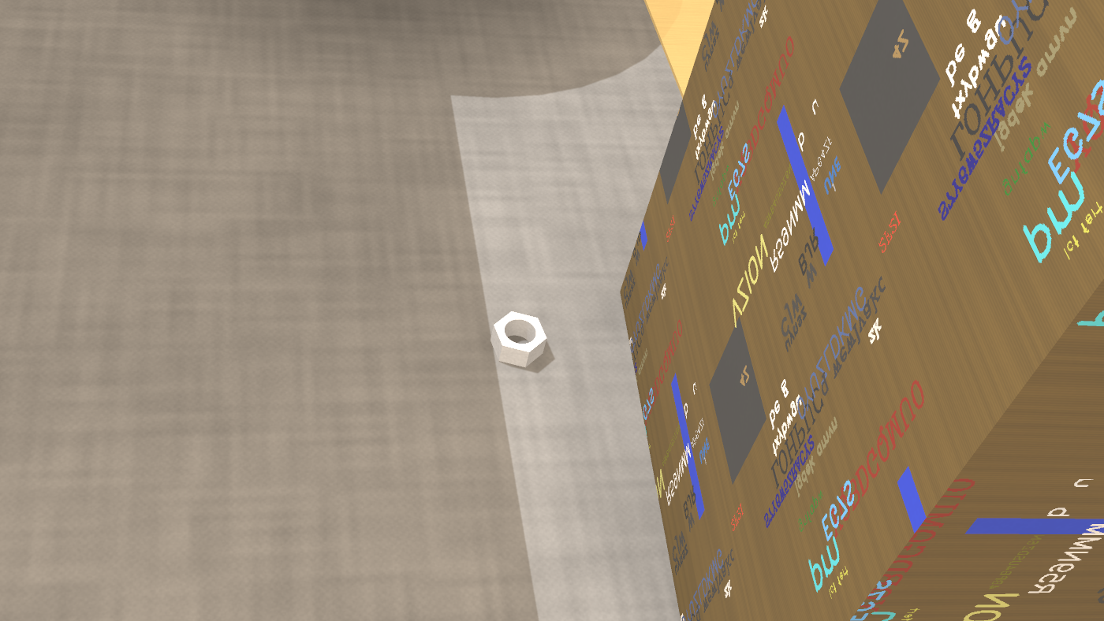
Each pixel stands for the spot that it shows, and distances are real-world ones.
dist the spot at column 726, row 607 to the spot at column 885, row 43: 12.4 cm
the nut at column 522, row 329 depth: 34.3 cm
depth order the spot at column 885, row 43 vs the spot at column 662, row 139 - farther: the spot at column 662, row 139
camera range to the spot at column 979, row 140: 17.3 cm
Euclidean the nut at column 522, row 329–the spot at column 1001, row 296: 19.0 cm
